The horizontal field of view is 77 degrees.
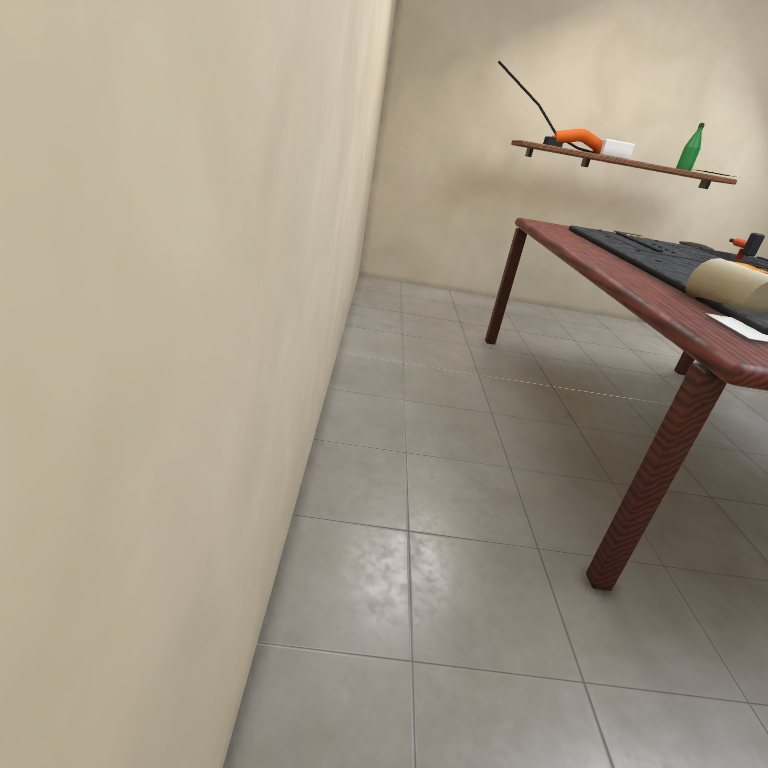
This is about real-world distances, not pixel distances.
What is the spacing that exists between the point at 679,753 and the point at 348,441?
1226 mm

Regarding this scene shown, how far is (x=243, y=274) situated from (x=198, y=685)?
48.9 centimetres

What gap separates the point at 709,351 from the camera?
40.75 inches

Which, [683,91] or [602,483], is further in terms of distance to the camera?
[683,91]

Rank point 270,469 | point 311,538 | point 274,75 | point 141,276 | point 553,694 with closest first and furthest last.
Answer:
point 141,276, point 274,75, point 270,469, point 553,694, point 311,538

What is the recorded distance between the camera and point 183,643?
0.48 metres

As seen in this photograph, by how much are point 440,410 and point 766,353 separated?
122.8 centimetres

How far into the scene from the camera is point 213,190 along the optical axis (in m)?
0.37

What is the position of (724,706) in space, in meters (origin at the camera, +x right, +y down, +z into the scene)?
(0.785, 0.743, 1.100)

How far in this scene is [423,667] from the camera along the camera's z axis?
1068 mm

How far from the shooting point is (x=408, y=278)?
3.86 meters

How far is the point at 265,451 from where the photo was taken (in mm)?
789

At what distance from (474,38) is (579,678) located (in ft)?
11.70

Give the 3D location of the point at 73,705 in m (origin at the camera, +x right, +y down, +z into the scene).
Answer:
(-0.181, 0.187, 0.278)

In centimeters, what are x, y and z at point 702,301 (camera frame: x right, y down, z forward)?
(93.8, -24.3, 140.5)

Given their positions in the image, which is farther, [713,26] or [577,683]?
[713,26]

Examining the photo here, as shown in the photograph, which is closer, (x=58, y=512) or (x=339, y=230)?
(x=58, y=512)

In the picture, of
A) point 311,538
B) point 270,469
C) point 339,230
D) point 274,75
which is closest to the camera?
point 274,75

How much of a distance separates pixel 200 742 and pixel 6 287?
694 millimetres

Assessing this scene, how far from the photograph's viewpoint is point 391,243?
3.73 m

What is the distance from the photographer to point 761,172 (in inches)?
135.44

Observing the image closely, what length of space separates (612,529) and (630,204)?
3.11 meters

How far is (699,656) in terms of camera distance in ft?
3.96
